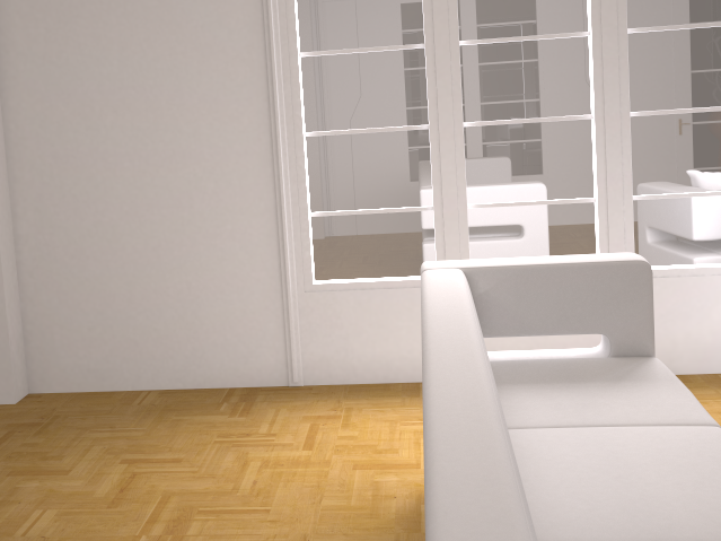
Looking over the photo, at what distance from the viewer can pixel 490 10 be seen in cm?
491

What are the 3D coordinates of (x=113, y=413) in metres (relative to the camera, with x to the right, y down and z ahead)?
(-1.22, 0.71, 4.93)

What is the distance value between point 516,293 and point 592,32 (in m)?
1.85

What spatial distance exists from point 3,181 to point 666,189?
336cm

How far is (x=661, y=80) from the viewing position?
492 cm

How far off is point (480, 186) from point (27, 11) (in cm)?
249

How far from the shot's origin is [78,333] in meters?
5.27

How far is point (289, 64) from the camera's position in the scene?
496 centimetres

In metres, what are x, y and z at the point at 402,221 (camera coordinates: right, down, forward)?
(0.21, -0.25, 5.12)

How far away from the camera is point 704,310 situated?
506 cm

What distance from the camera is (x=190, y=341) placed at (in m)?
5.24

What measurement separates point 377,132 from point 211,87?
0.87 meters

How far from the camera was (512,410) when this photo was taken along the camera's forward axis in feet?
9.99

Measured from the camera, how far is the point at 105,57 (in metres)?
5.00

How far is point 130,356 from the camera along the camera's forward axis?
5276 mm

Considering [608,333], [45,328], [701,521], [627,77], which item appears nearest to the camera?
[701,521]

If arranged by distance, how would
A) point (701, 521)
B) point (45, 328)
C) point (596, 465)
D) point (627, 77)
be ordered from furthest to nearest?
point (45, 328), point (627, 77), point (596, 465), point (701, 521)

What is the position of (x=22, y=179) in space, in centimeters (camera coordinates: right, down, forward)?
(-178, -48, 514)

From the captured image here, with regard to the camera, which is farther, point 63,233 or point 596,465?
point 63,233

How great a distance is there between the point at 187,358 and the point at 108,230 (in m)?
0.79

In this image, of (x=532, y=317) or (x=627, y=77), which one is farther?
(x=627, y=77)

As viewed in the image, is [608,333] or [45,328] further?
[45,328]

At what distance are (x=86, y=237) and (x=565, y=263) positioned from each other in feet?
8.82
